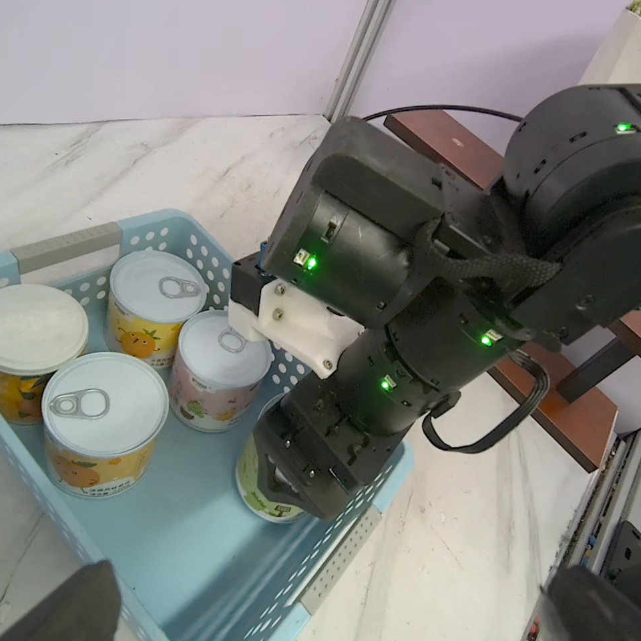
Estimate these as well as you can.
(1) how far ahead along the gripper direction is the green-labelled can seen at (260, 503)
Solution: 7.5 in
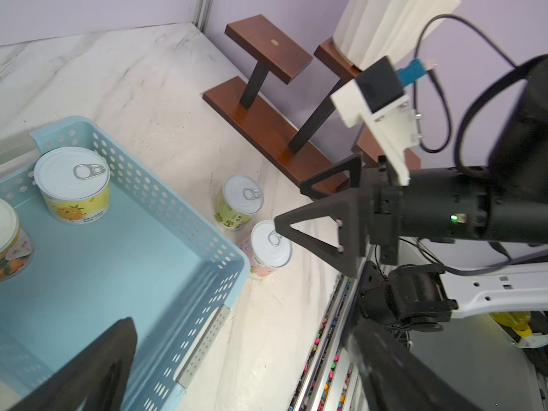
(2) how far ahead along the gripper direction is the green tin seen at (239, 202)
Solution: 10.8 in
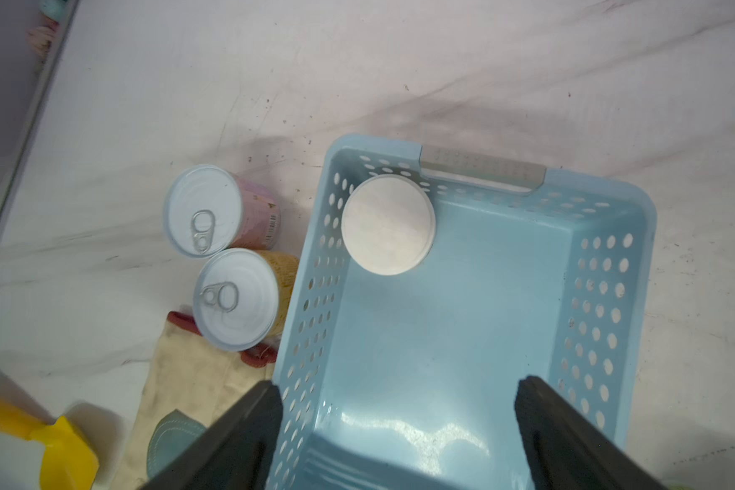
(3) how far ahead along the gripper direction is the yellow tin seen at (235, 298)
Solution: 4.6 in
